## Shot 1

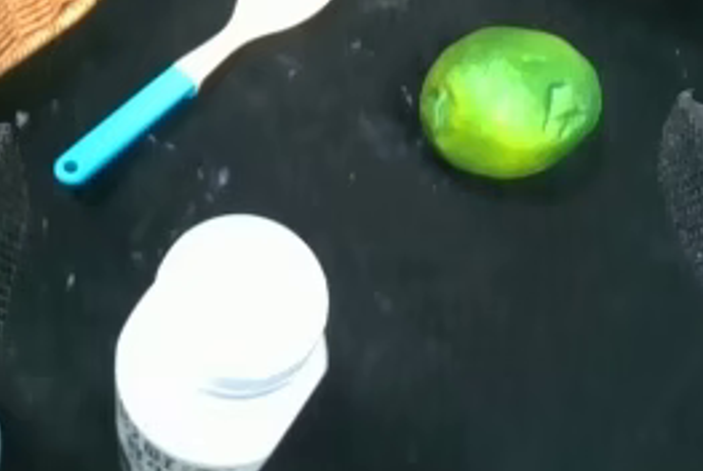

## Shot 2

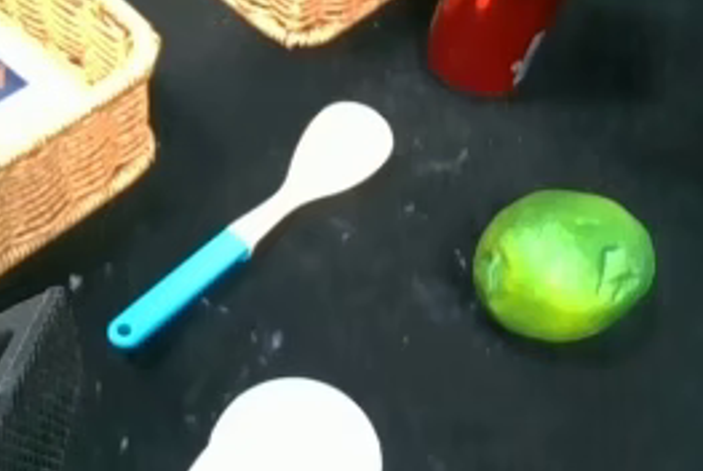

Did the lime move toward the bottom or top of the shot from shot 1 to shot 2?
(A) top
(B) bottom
B
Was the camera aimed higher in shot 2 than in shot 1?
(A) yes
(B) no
A
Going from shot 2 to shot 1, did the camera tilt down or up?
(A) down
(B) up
A
